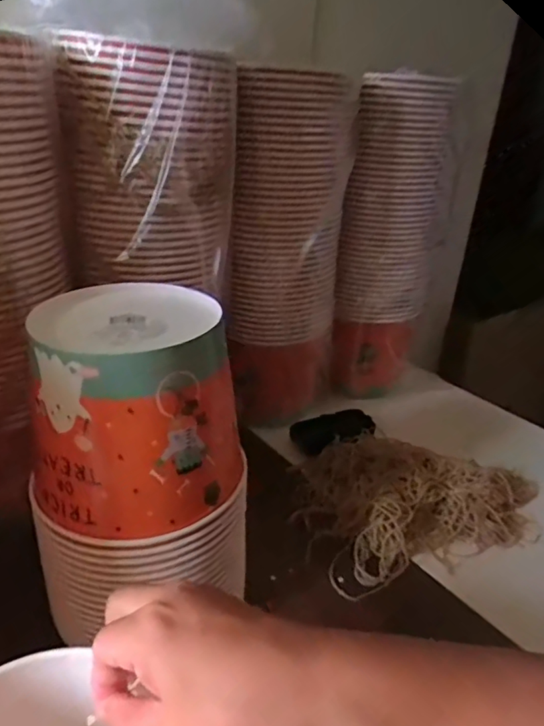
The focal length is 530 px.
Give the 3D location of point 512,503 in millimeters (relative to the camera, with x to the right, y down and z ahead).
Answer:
(275, 161, 612)

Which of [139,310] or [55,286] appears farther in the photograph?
[55,286]

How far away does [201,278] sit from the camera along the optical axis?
51.4 cm

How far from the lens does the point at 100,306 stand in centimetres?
39.1

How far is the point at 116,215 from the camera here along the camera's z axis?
47.9 cm

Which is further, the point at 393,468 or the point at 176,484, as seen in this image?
the point at 393,468

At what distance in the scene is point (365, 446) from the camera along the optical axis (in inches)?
24.93

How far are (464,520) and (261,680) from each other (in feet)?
1.307

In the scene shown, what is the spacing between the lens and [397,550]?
20.45 inches

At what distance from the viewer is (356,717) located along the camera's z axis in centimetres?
22.9

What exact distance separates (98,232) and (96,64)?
0.136 metres

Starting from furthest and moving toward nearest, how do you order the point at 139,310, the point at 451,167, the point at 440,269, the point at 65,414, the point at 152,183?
1. the point at 440,269
2. the point at 451,167
3. the point at 152,183
4. the point at 139,310
5. the point at 65,414

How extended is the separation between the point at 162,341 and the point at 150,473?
0.087 meters

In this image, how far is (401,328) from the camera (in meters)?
0.733

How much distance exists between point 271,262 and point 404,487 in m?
0.286

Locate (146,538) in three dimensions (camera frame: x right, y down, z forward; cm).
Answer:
(-8.5, 11.9, 36.3)

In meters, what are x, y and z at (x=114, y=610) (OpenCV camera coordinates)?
(-0.083, 0.130, 0.281)

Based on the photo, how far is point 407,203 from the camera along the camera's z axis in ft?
2.104

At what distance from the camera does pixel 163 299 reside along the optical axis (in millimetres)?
403

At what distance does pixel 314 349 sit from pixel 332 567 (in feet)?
0.856

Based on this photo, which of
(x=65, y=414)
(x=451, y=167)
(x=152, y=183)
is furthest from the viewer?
(x=451, y=167)

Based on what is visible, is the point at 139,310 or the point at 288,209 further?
the point at 288,209

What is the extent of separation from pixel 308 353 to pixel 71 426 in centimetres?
37.4
